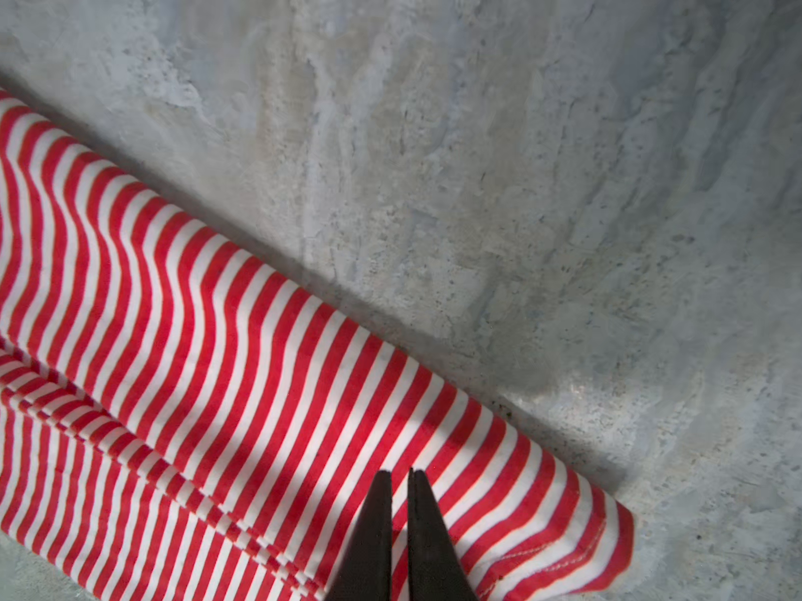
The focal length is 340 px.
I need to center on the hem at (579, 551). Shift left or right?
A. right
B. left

A

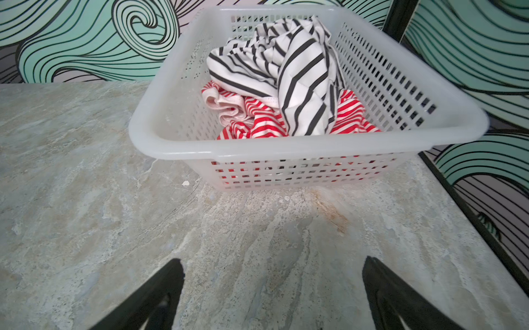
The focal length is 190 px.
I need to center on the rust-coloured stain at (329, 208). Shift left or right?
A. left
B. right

B

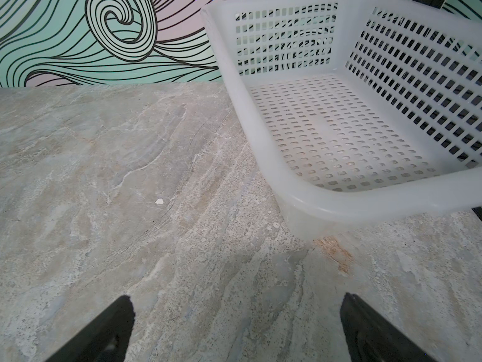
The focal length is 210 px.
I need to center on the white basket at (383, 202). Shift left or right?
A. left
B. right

B

